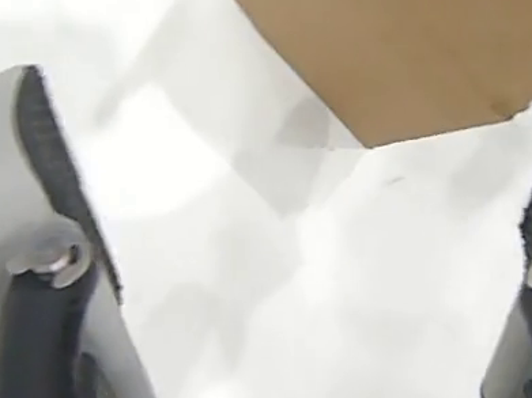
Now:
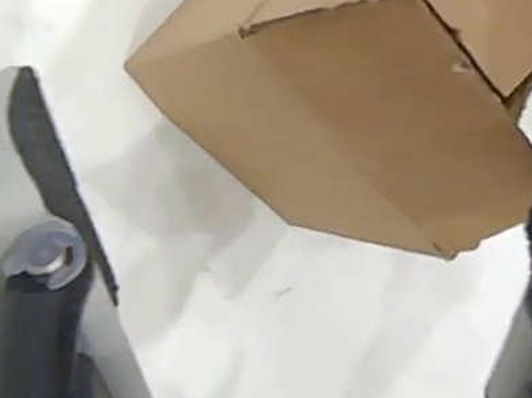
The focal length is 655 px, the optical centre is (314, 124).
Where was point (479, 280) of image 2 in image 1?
out of view
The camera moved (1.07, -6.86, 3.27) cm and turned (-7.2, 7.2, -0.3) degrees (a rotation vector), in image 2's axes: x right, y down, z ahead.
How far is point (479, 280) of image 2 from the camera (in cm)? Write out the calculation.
Match in image 1: out of view, so can't triangulate
Depth by eye ≈ 27.5 cm
